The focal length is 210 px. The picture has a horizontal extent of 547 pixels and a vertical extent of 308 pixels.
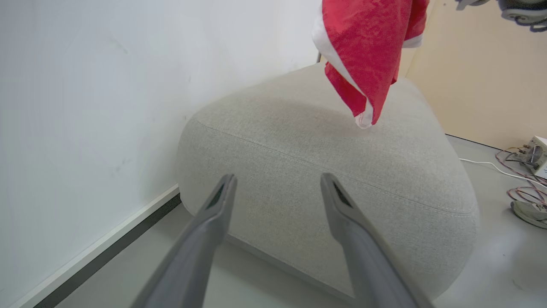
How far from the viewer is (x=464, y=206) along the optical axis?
29.5 centimetres

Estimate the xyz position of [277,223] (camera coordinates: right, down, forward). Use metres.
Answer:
(0.008, 0.108, 0.370)

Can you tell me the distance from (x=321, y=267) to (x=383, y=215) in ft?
0.51

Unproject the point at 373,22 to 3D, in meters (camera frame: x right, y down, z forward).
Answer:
(0.120, -0.169, 0.243)

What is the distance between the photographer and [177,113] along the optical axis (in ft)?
1.75

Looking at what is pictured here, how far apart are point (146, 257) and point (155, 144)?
27.6 centimetres

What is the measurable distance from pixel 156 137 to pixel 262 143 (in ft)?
0.98

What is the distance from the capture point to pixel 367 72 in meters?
0.27

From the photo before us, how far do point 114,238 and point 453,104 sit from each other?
1744mm

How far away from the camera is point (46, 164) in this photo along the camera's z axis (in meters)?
0.32

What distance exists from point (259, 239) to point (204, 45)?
1.637ft

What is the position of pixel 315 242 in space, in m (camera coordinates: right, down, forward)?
(0.072, 0.136, 0.353)

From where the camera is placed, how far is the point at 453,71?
3.775ft

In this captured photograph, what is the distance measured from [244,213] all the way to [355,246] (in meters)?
0.34

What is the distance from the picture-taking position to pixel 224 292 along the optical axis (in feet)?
1.51

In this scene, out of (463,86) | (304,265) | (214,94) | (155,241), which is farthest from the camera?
(463,86)

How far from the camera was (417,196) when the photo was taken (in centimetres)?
29.6

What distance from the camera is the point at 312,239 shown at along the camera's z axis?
1.156ft

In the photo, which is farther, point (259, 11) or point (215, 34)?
point (259, 11)

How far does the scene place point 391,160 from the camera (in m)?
0.33

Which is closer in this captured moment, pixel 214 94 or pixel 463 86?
pixel 214 94

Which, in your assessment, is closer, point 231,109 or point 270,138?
point 270,138

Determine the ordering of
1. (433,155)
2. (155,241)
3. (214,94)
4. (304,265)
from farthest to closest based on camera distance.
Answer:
(214,94) > (155,241) > (304,265) > (433,155)
